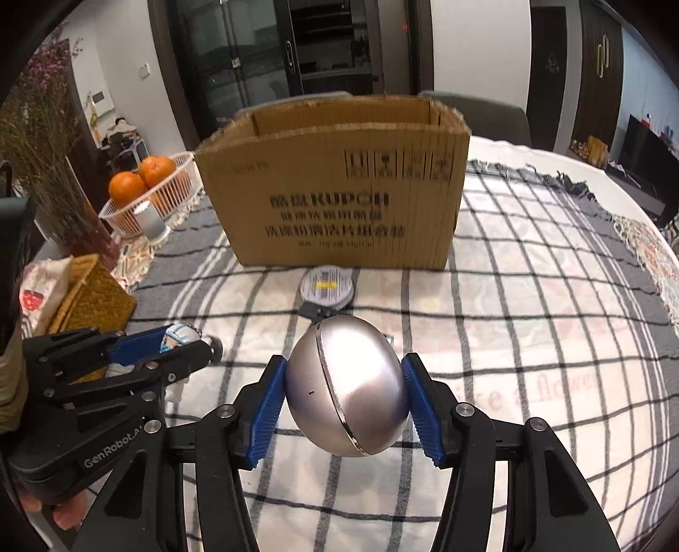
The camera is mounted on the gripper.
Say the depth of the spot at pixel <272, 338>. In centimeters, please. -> About 23.3 centimetres
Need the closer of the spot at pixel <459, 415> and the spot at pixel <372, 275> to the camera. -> The spot at pixel <459, 415>
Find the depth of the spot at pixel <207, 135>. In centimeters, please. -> About 138.1 centimetres
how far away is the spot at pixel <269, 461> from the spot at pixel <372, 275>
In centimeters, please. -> About 19.9 centimetres
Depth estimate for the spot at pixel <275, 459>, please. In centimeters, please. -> About 16.4 centimetres
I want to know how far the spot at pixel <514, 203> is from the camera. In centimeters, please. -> About 33.7 centimetres
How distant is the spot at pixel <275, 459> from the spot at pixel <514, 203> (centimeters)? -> About 45.6 centimetres
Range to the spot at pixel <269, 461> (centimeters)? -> About 16.3 centimetres
